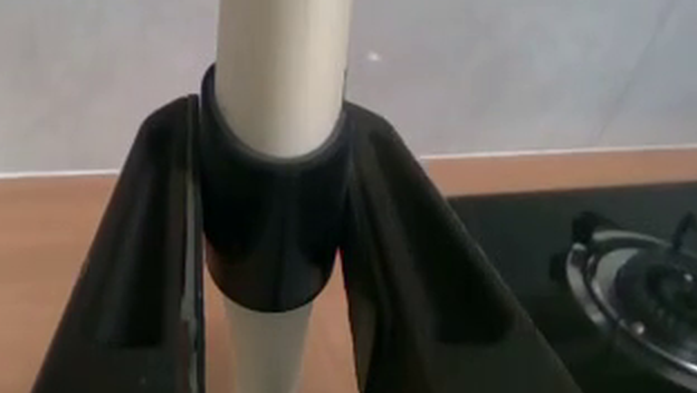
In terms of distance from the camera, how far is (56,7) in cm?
62.2

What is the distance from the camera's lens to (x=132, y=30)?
0.65 m

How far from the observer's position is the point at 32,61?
65.0cm

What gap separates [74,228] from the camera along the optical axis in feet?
2.13

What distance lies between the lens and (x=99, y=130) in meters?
0.72

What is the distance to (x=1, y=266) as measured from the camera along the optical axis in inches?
23.12

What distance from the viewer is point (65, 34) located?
639 mm

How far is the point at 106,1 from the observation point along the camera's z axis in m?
0.64

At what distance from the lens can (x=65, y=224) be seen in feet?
2.13
